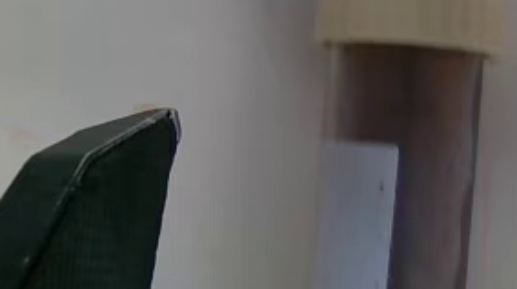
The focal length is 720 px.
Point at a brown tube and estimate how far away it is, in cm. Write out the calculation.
Pixel: (390, 244)
Edge pixels: (320, 233), (467, 242)
Size in pixels = √((467 − 320)² + (242 − 233)²) = 147 px
Real size ≈ 2.6 cm
Depth = focal length × real size ÷ size in pixels = 720 × 2.6 ÷ 147 = 12.7 cm
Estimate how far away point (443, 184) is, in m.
0.13
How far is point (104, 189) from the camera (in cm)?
7.6
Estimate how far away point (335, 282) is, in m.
0.13
